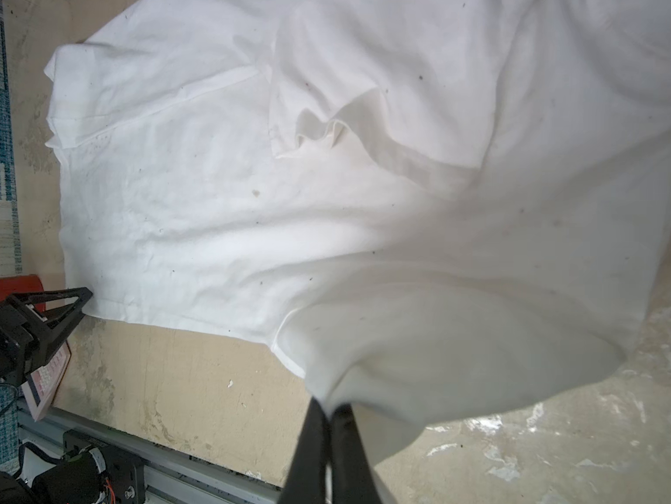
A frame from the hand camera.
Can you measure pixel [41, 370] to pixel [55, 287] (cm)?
12.6 cm
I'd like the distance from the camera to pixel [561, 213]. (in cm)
16.7 cm
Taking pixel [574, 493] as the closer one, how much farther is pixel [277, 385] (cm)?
9.3 cm
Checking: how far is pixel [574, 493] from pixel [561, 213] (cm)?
14.9 cm
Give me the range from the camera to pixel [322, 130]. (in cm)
22.8 cm
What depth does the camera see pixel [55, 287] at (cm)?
45.9 cm
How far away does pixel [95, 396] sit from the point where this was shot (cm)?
40.9 cm
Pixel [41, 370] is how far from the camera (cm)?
45.6 cm
